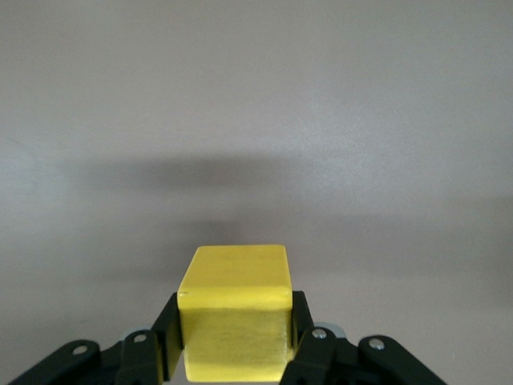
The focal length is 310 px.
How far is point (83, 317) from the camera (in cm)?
28.7
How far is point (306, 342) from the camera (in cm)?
11.0
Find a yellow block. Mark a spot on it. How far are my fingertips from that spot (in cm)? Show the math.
Where the fingertips would meet: pixel (238, 306), depth: about 16.4 cm
Yellow block: pixel (236, 288), depth: about 13.5 cm
Forward = object depth - fingertip depth = 13.5 - 16.4 = -2.9 cm
Right of the fingertips: about 0.1 cm
Down from the fingertips: about -1.9 cm
Total distance = sqrt(forward^2 + right^2 + down^2) = sqrt((-2.9)^2 + 0.1^2 + (-1.9)^2) = 3.5 cm
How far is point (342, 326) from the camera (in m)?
0.28
